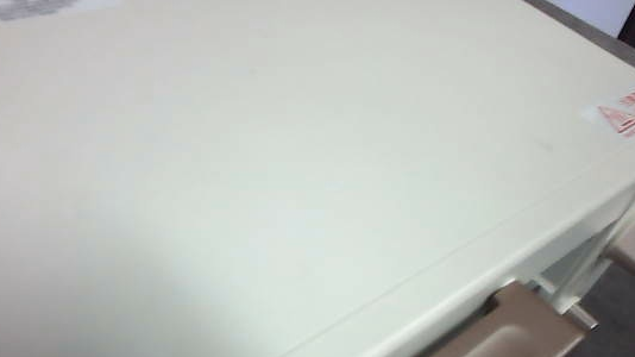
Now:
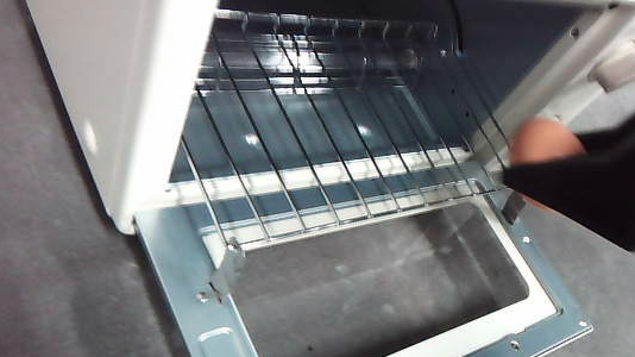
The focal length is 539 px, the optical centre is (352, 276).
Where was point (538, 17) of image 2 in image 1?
hidden
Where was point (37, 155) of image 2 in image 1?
out of view
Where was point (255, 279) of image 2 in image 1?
out of view
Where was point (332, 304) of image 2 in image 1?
out of view
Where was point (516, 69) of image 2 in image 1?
hidden
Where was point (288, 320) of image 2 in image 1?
out of view
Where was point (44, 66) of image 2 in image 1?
out of view
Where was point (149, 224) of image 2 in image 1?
out of view
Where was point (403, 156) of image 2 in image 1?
out of view
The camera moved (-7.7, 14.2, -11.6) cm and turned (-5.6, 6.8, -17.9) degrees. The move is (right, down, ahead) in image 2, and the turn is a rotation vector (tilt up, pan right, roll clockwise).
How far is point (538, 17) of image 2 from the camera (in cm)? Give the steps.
In image 1: hidden, so can't triangulate
Estimated depth ≈ 37.0 cm
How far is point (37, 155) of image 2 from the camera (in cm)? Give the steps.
In image 1: out of view, so can't triangulate
Estimated depth ≈ 33.0 cm
